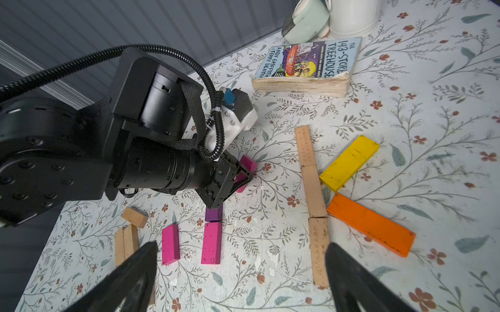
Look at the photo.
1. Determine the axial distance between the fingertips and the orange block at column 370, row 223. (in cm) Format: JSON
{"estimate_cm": 9.9}
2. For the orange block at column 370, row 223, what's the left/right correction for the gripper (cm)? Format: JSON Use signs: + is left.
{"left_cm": -16.1}
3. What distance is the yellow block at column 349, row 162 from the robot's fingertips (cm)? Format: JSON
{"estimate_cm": 23.5}
